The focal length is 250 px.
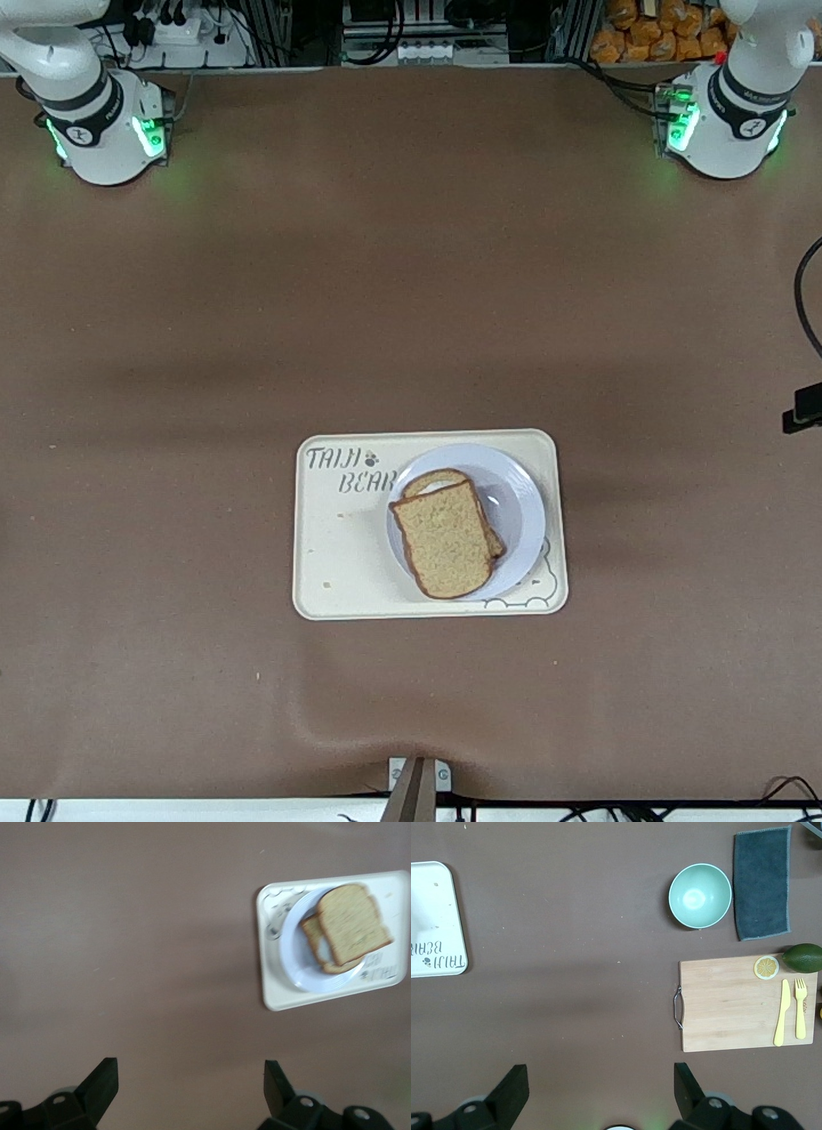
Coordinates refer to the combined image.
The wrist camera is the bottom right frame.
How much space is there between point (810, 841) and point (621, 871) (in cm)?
42.4

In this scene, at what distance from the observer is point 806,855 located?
55.5cm

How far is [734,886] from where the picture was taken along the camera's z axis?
1.867 ft

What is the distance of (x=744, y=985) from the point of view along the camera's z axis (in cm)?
60.6

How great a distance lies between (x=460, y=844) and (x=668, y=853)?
475 mm

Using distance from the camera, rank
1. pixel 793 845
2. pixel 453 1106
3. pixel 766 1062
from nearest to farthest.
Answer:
1. pixel 793 845
2. pixel 766 1062
3. pixel 453 1106

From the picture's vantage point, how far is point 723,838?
0.550 meters

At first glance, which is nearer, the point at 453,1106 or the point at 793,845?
the point at 793,845

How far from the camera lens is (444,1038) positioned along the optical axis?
2.156 feet

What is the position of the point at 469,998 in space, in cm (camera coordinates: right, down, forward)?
(-38.3, 5.4, 63.4)

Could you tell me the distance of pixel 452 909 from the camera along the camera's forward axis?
589mm

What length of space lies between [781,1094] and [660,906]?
601 mm

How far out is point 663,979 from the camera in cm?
61.4

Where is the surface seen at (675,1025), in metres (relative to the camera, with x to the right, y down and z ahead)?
(0.147, 0.125, 0.637)

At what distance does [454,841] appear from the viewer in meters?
0.563

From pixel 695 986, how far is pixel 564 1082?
1.429ft

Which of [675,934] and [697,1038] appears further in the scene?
[697,1038]
